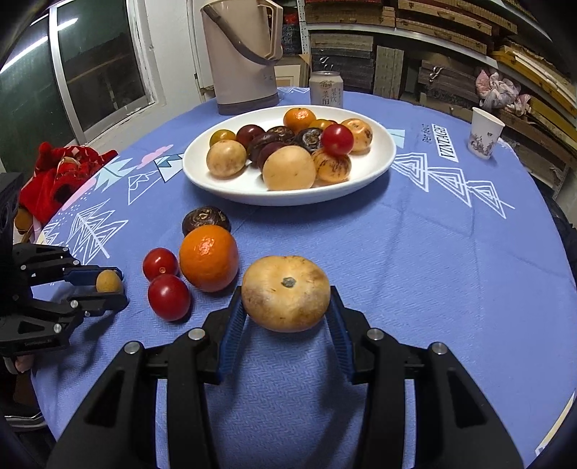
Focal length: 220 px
Q1. Along the optical axis, what's the offset from the round table at (451, 260) to the drink can at (325, 88)?
A1. It's 183 millimeters deeper.

Q2. For the beige thermos jug at (242, 54) and pixel (232, 416), which is farther from the camera?
A2. The beige thermos jug at (242, 54) is more distant.

Q3. Could you tell me how far apart the drink can at (325, 88) and the beige thermos jug at (242, 54) really are?
A3. Approximately 189 millimeters.

Q4. For this image, determine the depth of pixel (327, 233).
A4. 182 millimeters from the camera.

Q5. Quick one: depth of pixel (219, 397)?
A5. Approximately 103 millimeters.

Q6. I want to know how far pixel (309, 212) is from the camera.
A6. Pixel (309, 212) sits about 201 millimeters away.

Q7. Estimate the distance that separates pixel (170, 154) and the round table at (451, 260).
A7. They're about 427 millimeters apart.

